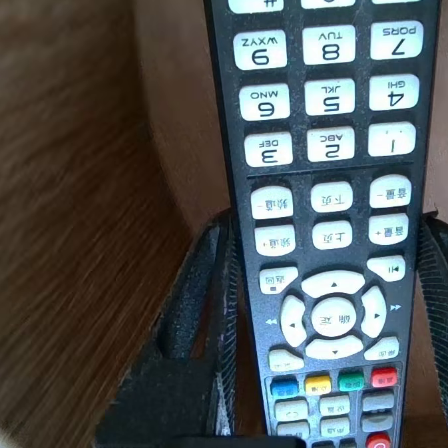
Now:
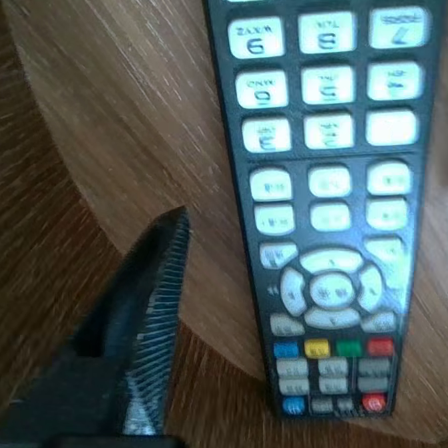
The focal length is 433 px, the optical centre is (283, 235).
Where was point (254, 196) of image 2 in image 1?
moved
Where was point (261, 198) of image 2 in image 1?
moved
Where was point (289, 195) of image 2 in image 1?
moved
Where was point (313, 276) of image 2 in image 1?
moved
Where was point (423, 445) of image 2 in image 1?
hidden
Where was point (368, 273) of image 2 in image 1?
moved
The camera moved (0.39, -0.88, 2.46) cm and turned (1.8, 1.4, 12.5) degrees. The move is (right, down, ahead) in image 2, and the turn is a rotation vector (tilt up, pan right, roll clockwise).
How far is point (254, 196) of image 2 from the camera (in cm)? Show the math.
In image 1: it moved, so can't triangulate
Depth ~ 10.8 cm
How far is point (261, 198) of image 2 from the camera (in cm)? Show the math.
In image 1: it moved, so can't triangulate
Depth ~ 10.8 cm
